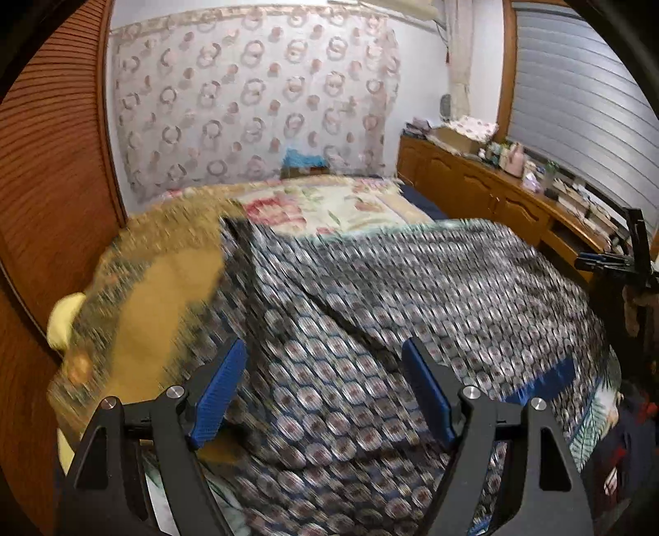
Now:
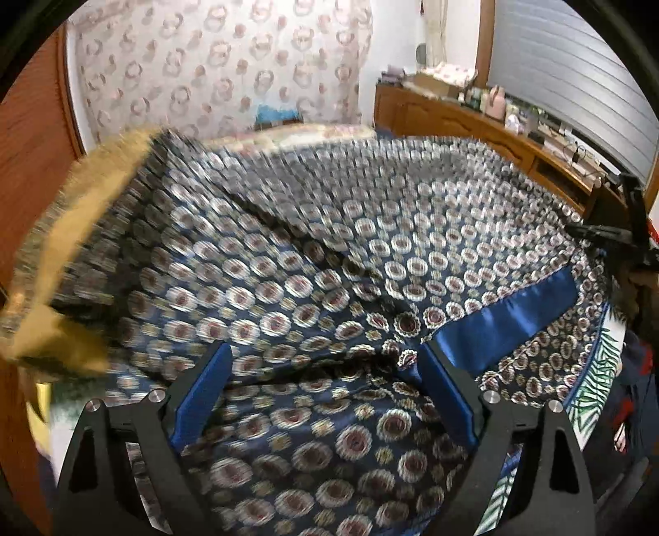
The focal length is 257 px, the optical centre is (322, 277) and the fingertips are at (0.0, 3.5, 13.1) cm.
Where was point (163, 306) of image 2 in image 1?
[270, 405]
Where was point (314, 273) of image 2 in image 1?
[386, 377]
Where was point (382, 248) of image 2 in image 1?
[435, 352]
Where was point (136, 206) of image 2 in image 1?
[233, 309]
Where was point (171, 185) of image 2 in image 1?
[261, 287]
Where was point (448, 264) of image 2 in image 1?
[481, 364]
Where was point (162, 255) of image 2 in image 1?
[262, 356]
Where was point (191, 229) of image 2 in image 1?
[283, 332]
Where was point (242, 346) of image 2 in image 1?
[338, 436]
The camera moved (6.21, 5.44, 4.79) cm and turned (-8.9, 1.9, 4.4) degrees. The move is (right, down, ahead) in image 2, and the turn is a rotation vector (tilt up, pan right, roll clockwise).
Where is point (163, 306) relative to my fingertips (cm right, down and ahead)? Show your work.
Match in image 1: (270, 405)
Lens distortion: too large to triangulate
Depth by eye ≈ 14.0 cm
Right of the camera ≈ -10.2 cm
Down from the camera ≈ 1.8 cm
Offset = (right, down, depth) - fingertips = (-10.2, 1.8, 14.0) - (0.0, 3.5, 13.1) = (-10.2, -1.7, 0.9) cm
Is that point where the fingertips would close? no
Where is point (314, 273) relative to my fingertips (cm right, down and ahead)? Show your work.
Match in image 1: (386, 377)
Lens distortion: too large to triangulate
Depth by eye ≈ 17.8 cm
Right of the camera = (x - centre x) × depth / focal length = (314 - 322) × 17.8 / 257 = -0.6 cm
Down from the camera = (y - centre y) × depth / focal length = (273 - 277) × 17.8 / 257 = -0.3 cm
Offset = (right, down, depth) - fingertips = (-0.6, -0.3, 17.8) - (0.0, 3.5, 13.1) = (-0.6, -3.8, 4.7) cm
Is that point where the fingertips would close? no
